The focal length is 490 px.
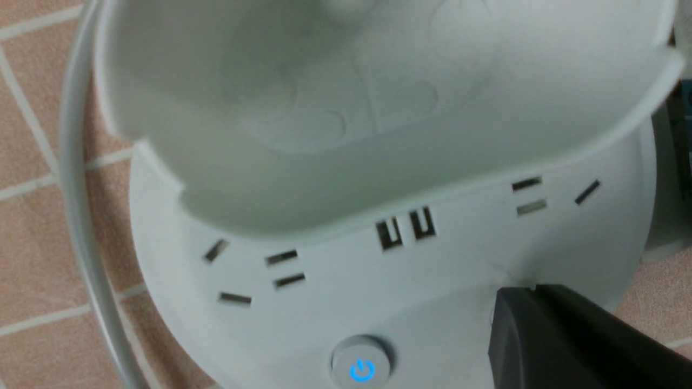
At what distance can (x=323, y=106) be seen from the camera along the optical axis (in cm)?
12.3

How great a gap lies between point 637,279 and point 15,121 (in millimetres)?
209

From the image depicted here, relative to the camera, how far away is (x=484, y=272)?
135 mm

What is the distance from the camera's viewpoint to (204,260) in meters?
0.128

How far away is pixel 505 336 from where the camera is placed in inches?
4.20

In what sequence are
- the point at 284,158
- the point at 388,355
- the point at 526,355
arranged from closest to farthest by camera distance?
the point at 526,355 < the point at 284,158 < the point at 388,355

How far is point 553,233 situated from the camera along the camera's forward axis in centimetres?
13.4

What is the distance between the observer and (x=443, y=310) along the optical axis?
0.450ft

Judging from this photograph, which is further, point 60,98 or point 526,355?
point 60,98

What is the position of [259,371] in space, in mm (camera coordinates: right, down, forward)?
(-25, 48, 138)

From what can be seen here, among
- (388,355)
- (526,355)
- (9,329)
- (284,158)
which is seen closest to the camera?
(526,355)

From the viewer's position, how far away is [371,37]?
122mm

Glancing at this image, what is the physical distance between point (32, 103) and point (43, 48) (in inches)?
0.65

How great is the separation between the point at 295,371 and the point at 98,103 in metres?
0.099

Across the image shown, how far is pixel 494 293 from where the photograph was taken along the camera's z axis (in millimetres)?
137

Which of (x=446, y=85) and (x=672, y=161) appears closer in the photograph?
(x=446, y=85)

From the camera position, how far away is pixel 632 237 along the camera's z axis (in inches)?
5.34

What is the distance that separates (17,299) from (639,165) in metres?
0.194

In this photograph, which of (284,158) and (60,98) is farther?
(60,98)

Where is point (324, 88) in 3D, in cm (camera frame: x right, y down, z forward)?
(-0.6, -2.8, 12.3)

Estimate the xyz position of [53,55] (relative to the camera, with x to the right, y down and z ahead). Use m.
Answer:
(-0.087, -0.043, 0.144)

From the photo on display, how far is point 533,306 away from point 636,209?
0.173ft

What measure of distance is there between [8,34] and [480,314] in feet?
0.519
